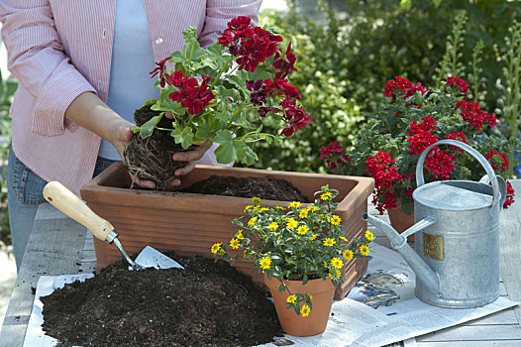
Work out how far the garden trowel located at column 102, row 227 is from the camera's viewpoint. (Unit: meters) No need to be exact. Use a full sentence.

In this image, the depth of the garden trowel located at column 102, row 227 is roughly 1.71 meters.

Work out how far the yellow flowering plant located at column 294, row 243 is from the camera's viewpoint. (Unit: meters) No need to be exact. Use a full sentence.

In this image, the depth of the yellow flowering plant located at column 294, row 243 is roughly 1.56 meters.

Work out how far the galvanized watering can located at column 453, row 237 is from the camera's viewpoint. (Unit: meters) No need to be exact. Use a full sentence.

In this image, the depth of the galvanized watering can located at column 453, row 237 is roughly 1.64 meters.

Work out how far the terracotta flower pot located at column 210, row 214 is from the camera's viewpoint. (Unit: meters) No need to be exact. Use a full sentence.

In this image, the depth of the terracotta flower pot located at column 210, row 214 is roughly 1.72 meters.

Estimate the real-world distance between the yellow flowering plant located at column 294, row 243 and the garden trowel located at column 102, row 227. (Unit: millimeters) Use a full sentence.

A straight line from the yellow flowering plant located at column 294, row 243 to the garden trowel located at column 102, row 227 would be 357 millimeters long.

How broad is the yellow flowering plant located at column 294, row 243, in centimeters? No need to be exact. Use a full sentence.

The yellow flowering plant located at column 294, row 243 has a width of 24 centimeters.

